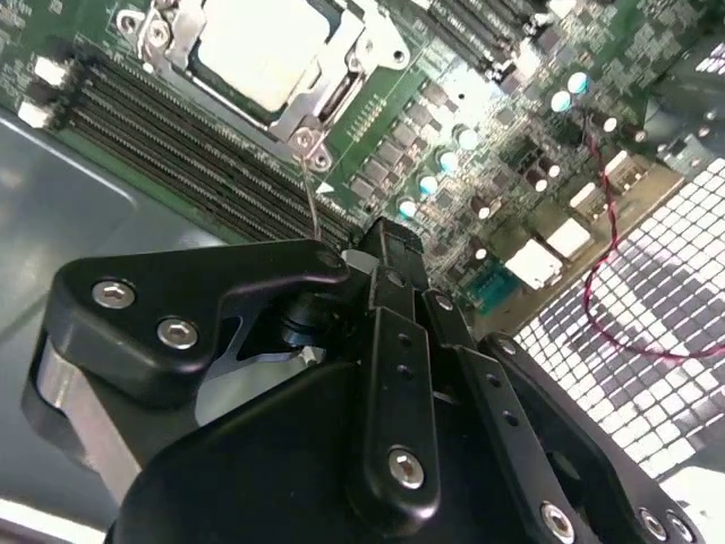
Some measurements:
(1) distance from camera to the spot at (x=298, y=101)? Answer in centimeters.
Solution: It's 19.1 centimeters away.
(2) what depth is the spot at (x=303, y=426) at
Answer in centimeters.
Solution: It's about 7.2 centimeters away.
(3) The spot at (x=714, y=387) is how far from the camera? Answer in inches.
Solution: Maybe 5.2 inches.
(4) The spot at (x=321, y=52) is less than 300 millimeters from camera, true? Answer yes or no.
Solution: Yes.
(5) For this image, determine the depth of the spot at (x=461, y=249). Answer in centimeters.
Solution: Approximately 23.6 centimeters.
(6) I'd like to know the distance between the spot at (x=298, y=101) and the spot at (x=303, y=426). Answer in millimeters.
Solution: Roughly 154 millimeters in a straight line.
